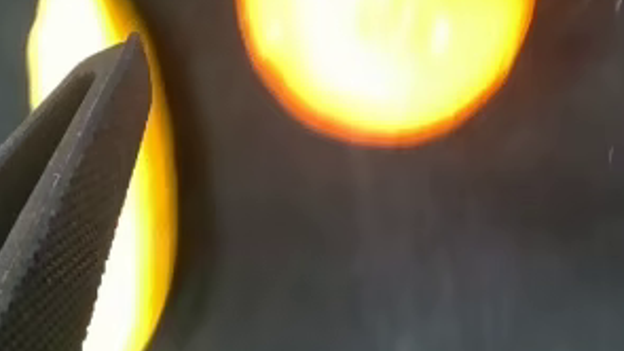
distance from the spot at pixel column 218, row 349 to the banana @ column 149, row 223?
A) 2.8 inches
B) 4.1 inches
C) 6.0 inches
A
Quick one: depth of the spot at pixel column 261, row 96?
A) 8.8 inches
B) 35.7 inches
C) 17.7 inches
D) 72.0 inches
A
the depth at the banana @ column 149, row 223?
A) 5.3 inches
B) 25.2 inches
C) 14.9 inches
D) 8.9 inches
D
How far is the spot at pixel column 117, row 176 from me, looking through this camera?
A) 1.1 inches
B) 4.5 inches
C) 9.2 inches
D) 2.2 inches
B
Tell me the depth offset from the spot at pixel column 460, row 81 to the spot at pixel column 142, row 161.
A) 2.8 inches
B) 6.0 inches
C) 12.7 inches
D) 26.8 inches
A
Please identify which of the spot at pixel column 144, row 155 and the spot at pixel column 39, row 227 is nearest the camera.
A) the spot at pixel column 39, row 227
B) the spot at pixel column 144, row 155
A
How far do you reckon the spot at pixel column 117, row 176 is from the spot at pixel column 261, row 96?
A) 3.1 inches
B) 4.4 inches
B
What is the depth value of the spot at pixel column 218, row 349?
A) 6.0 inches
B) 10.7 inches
B
